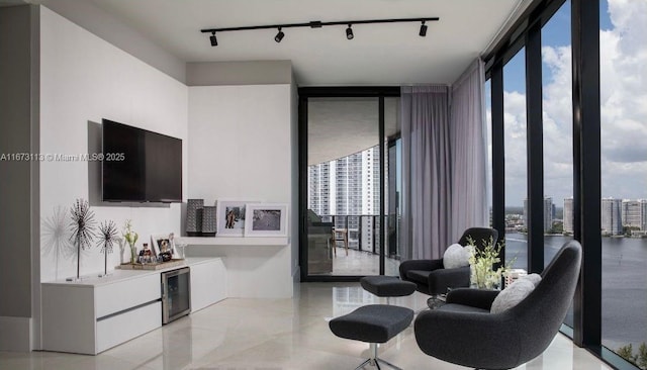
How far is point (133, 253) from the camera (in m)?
4.508
